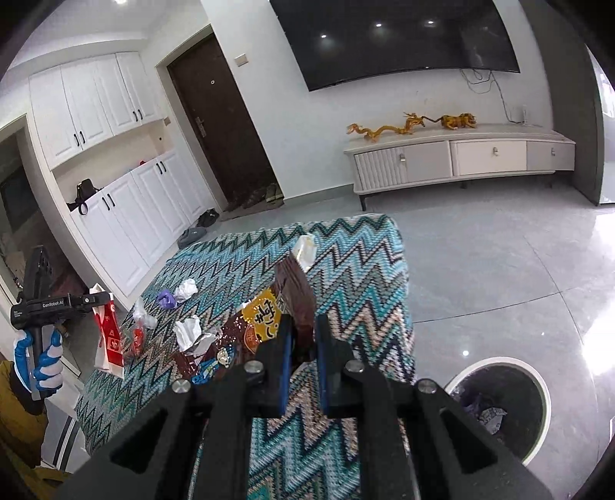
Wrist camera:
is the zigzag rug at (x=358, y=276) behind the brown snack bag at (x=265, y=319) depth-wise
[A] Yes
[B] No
[A]
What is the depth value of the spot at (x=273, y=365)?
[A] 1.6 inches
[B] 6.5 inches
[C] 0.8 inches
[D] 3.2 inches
[D]
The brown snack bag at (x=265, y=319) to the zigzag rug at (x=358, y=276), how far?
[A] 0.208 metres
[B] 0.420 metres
[A]
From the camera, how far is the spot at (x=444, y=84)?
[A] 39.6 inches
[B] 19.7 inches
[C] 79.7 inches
[A]
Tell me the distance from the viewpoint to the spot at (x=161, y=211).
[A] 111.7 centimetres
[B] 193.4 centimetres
[B]
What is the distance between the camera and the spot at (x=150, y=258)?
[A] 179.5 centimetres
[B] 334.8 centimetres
[A]
